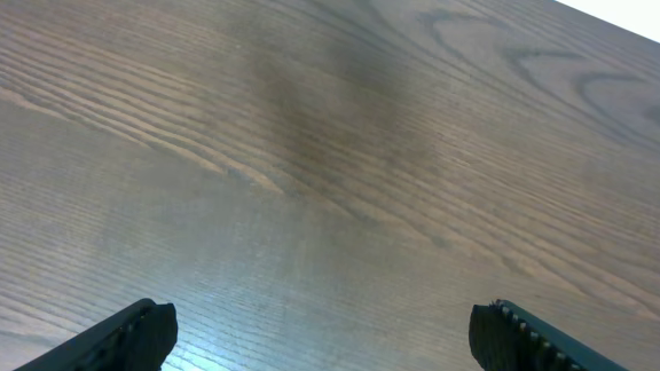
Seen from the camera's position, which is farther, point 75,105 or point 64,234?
point 75,105

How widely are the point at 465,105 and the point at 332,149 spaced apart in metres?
0.164

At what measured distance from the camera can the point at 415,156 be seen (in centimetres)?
40.3

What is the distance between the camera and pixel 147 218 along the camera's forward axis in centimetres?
34.7

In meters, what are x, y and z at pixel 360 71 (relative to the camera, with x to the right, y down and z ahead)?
(0.033, -0.126, 0.413)

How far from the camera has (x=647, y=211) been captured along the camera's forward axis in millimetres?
437

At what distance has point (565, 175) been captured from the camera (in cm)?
42.9

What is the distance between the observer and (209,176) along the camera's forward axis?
0.364 meters

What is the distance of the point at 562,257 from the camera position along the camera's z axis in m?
0.408

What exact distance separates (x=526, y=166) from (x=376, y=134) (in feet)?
0.582

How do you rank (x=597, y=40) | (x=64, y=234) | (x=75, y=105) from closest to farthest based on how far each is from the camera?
(x=64, y=234) < (x=75, y=105) < (x=597, y=40)

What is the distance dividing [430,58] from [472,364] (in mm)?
332

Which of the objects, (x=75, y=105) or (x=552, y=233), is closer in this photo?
(x=75, y=105)

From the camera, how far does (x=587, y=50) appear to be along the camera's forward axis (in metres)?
0.470

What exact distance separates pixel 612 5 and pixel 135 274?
0.623 metres

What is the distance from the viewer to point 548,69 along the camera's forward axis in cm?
45.4

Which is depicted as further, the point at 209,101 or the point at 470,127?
the point at 470,127

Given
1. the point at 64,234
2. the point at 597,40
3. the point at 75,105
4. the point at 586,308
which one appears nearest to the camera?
the point at 64,234

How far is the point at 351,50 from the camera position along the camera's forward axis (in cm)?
41.6

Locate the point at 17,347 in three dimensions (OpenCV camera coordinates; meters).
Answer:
(-0.267, 0.139, 0.310)

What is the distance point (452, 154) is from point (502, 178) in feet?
0.208

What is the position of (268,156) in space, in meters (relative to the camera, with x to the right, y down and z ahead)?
(-0.062, -0.030, 0.378)

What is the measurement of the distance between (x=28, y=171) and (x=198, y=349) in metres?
0.229
